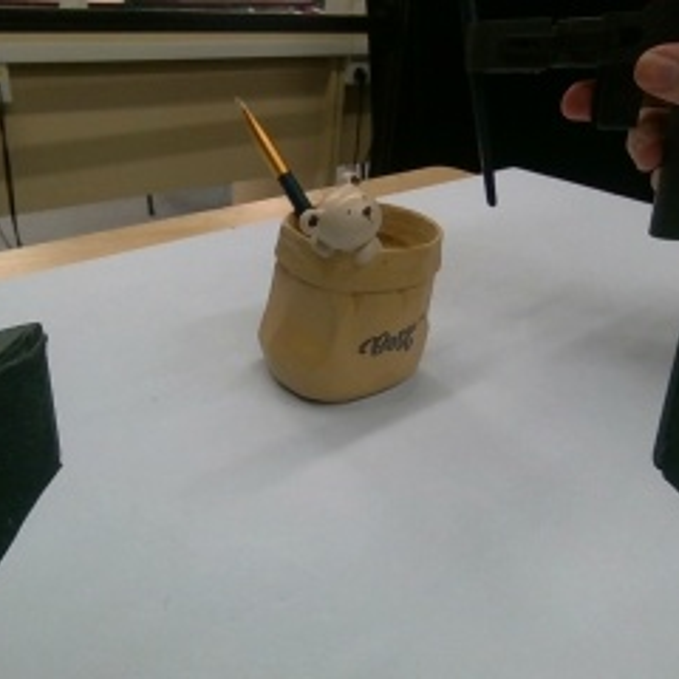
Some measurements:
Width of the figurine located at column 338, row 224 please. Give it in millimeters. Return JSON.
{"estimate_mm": 32}

